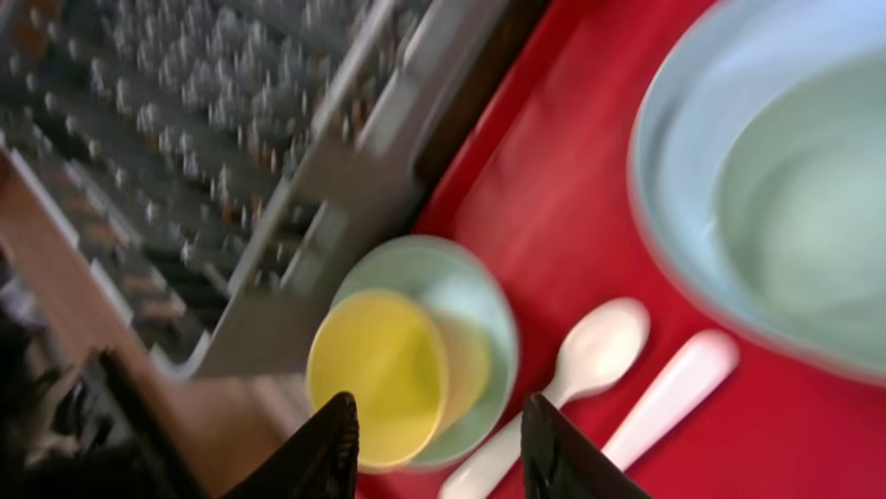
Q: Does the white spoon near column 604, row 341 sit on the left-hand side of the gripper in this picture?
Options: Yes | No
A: No
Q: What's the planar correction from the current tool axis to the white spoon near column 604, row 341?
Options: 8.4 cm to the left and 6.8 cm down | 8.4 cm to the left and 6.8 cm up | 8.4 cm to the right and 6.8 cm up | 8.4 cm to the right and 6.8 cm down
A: 8.4 cm to the right and 6.8 cm down
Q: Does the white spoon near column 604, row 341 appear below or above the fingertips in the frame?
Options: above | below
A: above
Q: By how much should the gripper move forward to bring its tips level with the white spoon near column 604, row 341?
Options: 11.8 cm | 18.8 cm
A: 11.8 cm
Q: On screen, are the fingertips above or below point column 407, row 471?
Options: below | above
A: above
